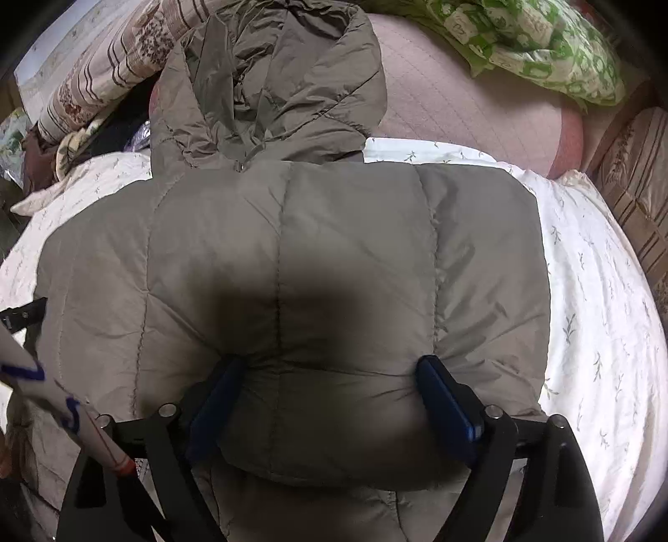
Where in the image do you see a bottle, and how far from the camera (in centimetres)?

Not in this picture.

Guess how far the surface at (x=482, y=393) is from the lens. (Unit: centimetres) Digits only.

9.2

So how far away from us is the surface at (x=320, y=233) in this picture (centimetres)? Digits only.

11.0

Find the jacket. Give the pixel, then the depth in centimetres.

(x=292, y=271), 10.7 cm

